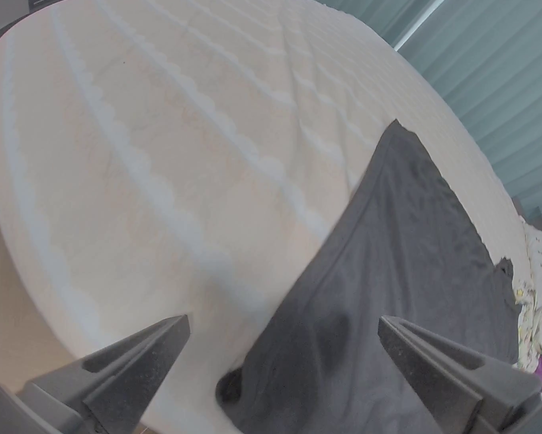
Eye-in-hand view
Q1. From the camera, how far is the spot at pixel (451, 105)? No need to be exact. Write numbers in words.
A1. ninety-eight centimetres

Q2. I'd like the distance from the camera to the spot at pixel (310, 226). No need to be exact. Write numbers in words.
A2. fifteen centimetres

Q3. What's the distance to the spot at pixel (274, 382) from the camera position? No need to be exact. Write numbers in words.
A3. nine centimetres

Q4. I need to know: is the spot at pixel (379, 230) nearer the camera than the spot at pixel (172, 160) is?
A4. no

